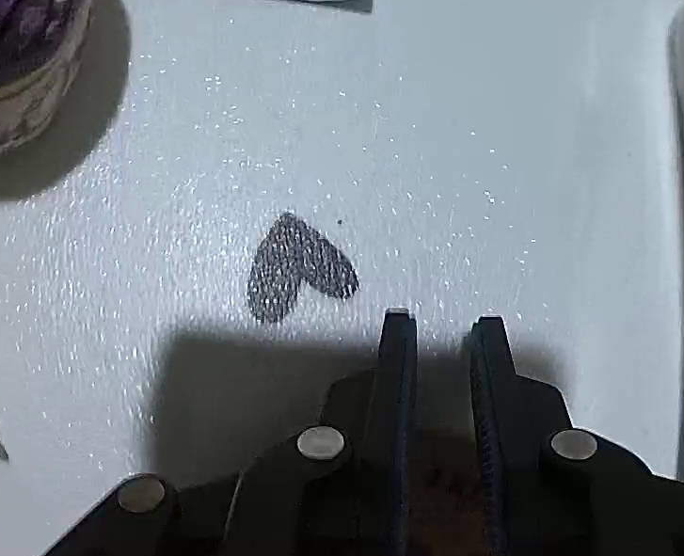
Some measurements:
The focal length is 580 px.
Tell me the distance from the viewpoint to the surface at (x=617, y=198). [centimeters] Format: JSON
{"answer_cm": 13.8}
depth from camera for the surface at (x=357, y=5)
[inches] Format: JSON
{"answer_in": 5.5}
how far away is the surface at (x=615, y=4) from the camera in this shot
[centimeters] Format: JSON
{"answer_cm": 14.6}
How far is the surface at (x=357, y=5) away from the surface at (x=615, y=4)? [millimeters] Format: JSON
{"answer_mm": 80}
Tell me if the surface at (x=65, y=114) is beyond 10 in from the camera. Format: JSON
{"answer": false}
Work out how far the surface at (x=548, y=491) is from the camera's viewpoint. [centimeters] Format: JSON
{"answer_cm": 7.3}
